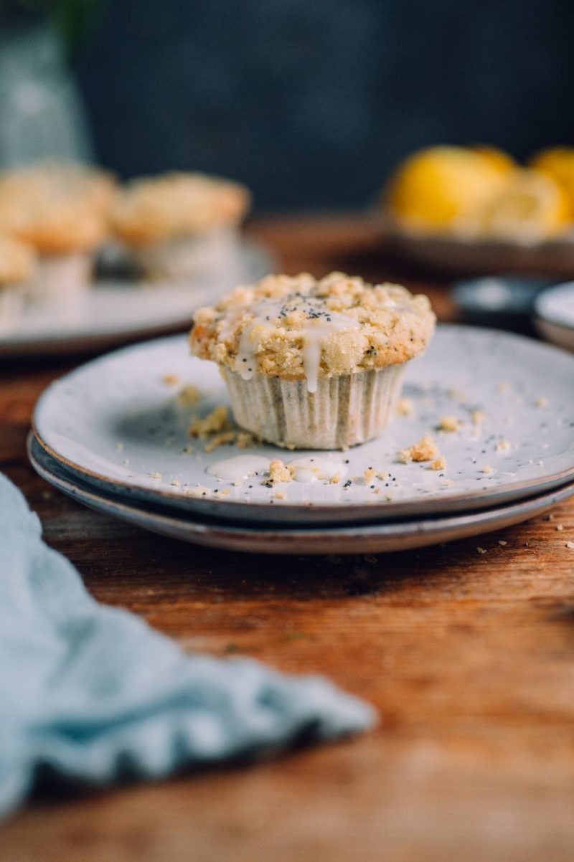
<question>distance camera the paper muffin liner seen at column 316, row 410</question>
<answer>Looks like 46.7 centimeters.</answer>
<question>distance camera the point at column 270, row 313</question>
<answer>Looks like 46.5 centimeters.</answer>
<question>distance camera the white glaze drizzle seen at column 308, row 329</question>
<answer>Looks like 45.3 centimeters.</answer>
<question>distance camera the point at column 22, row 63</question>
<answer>Looks like 92.0 centimeters.</answer>
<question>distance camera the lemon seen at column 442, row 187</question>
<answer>Looks like 76.8 centimeters.</answer>
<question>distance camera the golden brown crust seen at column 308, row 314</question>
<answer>Looks like 46.2 centimeters.</answer>
